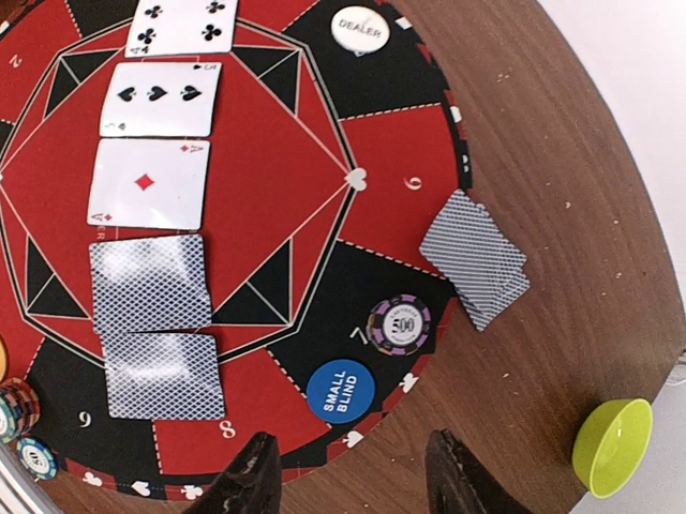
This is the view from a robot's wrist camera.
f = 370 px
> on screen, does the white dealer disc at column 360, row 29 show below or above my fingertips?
Above
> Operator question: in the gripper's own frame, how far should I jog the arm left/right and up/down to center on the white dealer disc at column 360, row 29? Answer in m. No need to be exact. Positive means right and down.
[0.01, -0.15]
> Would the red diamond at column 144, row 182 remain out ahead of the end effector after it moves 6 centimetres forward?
Yes
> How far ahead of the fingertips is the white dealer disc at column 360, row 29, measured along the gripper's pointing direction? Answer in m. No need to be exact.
0.25
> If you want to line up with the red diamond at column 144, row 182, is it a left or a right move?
left
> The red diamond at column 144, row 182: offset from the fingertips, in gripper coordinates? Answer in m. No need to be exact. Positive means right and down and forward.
[-0.14, -0.05, 0.16]
